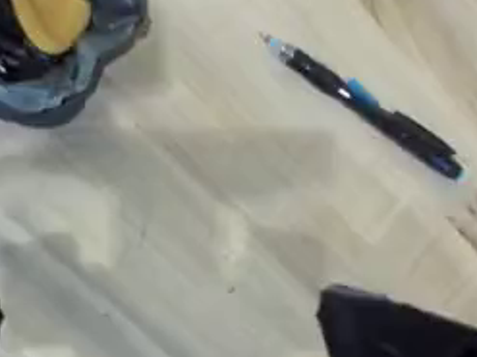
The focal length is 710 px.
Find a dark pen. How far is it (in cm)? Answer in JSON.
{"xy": [392, 124], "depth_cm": 41.4}
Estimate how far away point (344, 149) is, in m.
0.419
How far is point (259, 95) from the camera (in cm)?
40.6
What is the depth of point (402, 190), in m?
0.429
